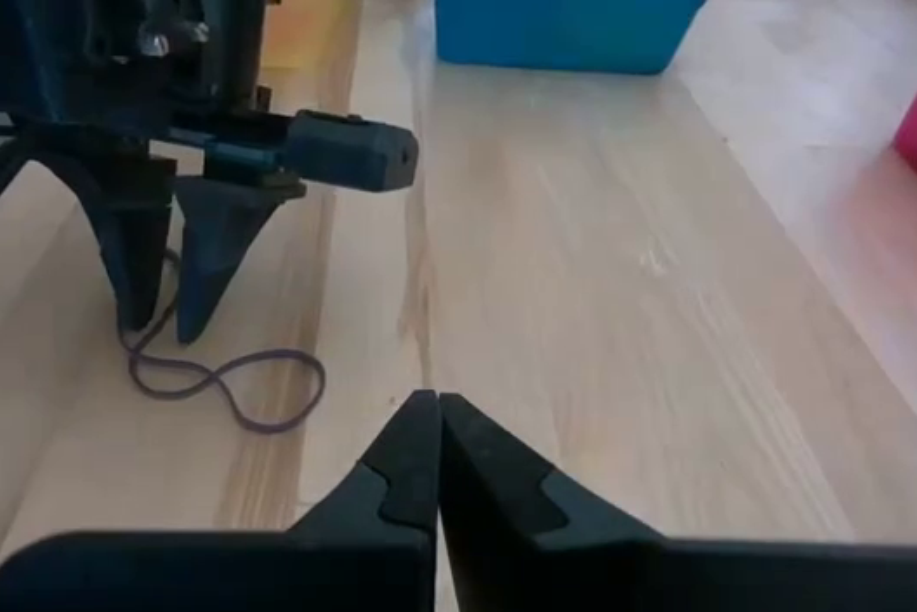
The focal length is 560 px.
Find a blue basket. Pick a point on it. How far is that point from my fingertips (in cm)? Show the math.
Where the fingertips would meet: at (444, 412), depth ~ 10.9 cm
Blue basket: at (584, 35), depth ~ 38.4 cm
Ahead = object depth - fingertip depth = 38.4 - 10.9 = 27.5 cm
Right of the fingertips ~ 12.3 cm
Down from the fingertips ~ -21.2 cm
Straight-line distance = sqrt(ahead**2 + right**2 + down**2) = sqrt(27.5**2 + 12.3**2 + (-21.2)**2) = 36.8 cm
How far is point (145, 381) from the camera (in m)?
0.22
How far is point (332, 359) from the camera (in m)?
0.23
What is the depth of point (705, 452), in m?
0.20
